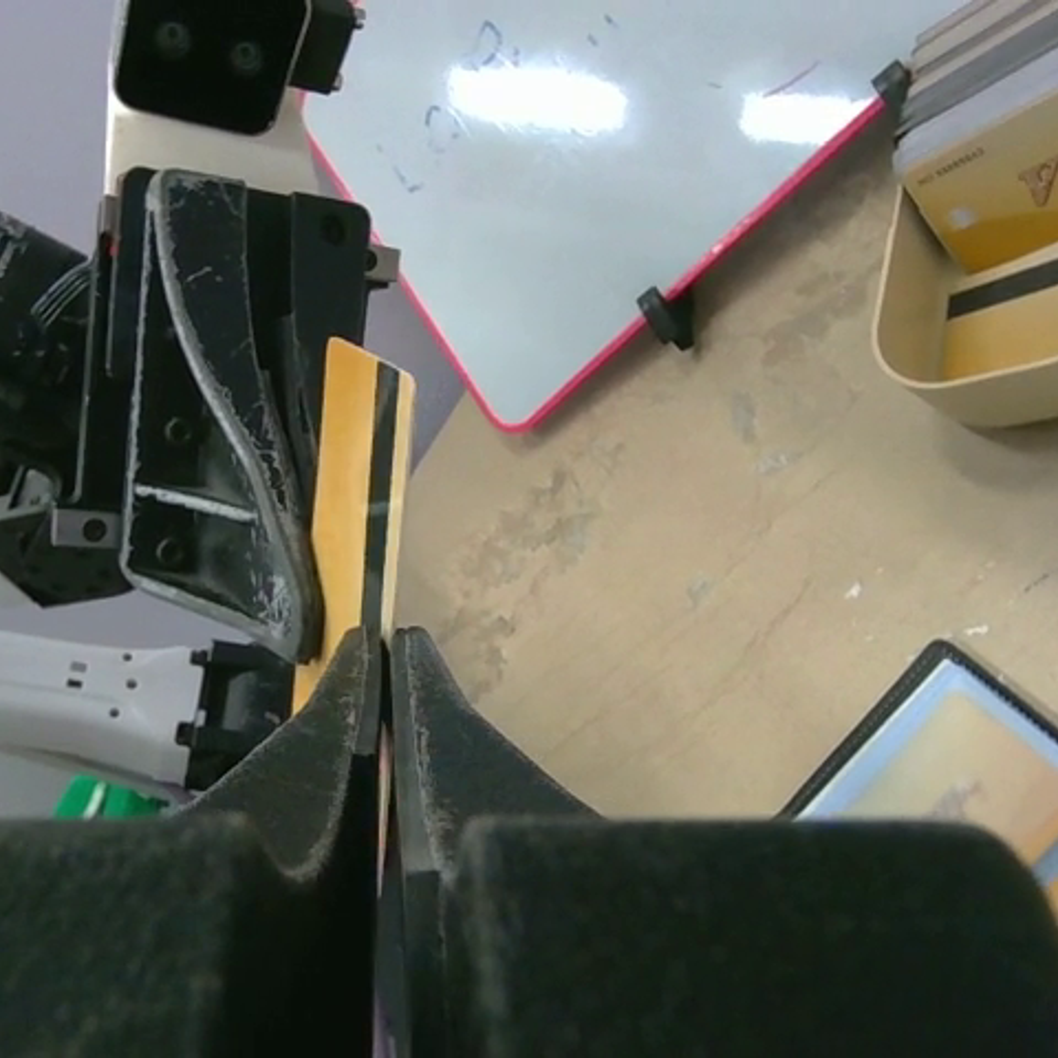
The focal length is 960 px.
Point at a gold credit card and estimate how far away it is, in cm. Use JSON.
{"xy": [966, 776], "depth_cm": 31.4}
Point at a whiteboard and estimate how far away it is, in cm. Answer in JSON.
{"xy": [563, 142], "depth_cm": 54.4}
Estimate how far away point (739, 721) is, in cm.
41.0
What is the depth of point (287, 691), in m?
0.532
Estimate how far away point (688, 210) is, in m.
0.505
